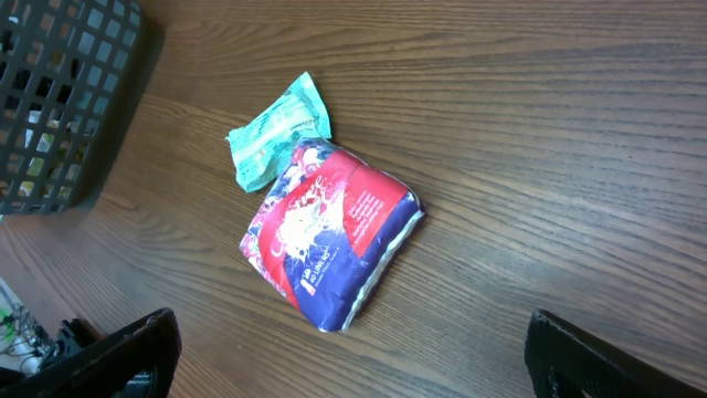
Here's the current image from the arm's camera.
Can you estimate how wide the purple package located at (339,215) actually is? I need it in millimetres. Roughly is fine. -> Roughly 123mm.
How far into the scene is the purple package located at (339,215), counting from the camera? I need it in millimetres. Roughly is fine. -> Maybe 284mm.
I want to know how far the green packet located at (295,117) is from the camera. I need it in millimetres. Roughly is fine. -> Around 358mm.
